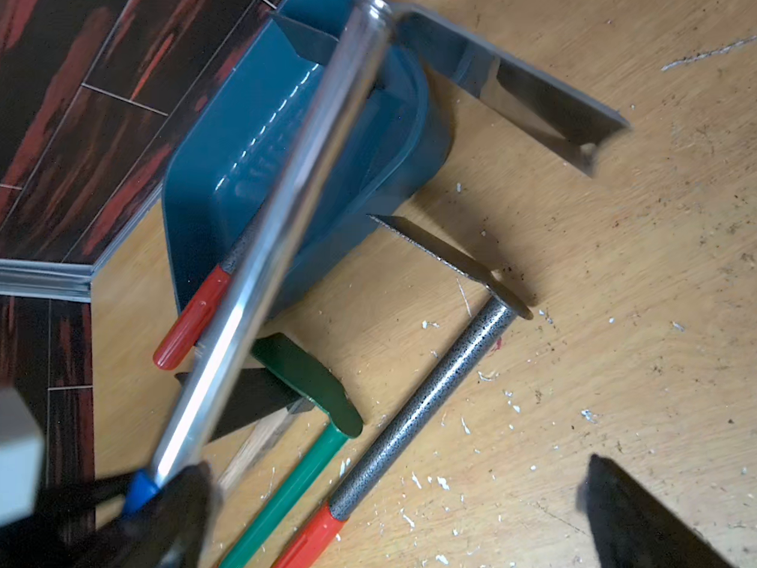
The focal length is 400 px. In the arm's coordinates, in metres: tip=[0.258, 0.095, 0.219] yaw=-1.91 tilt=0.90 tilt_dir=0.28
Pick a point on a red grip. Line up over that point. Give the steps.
Red grip: pixel (178, 343)
Where the gripper would land: (583, 403)
Gap right in the picture ~ -0.344 m
Gap up in the picture ~ 0.037 m
Picture right, in the arm's axes = (cos(yaw), sin(yaw)) = (cos(-1.91), sin(-1.91)) = (-0.333, -0.943)
Picture up, in the arm's axes = (-sin(yaw), cos(yaw)) = (0.943, -0.333)
Move = gap right * picture right + gap up * picture up = -0.344 * (-0.333, -0.943) + 0.037 * (0.943, -0.333) = (0.149, 0.312) m
New position = tip + move = (0.258, 0.095) + (0.149, 0.312) = (0.407, 0.407) m
Distance to move = sqrt(0.149**2 + 0.312**2) = 0.346 m
Lined up before moving (within 0.02 m)? 0.346 >= 0.02, so no
